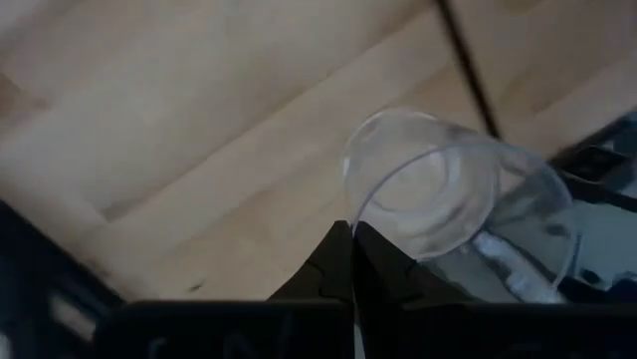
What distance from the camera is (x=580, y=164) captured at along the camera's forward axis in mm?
326

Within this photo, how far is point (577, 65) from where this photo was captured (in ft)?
1.037

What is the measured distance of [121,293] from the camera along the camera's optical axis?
298 mm

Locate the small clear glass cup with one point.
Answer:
(438, 189)

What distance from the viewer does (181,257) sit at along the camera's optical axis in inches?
11.77

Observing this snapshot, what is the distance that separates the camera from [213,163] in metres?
0.274

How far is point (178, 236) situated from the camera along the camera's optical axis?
11.45 inches

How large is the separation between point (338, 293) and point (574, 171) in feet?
1.202

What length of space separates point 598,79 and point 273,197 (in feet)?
1.152

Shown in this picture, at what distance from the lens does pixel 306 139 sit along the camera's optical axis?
28.4 centimetres

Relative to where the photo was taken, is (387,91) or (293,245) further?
(293,245)

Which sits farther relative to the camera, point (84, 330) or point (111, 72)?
point (84, 330)

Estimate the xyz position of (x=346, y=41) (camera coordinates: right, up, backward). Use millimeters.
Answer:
(21, 114, -262)

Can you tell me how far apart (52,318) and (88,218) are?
8.0 cm

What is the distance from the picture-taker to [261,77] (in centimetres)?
25.8

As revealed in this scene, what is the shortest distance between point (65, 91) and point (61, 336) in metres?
0.191

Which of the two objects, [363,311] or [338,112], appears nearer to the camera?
[363,311]

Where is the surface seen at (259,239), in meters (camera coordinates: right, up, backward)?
(-0.059, -0.055, -0.310)
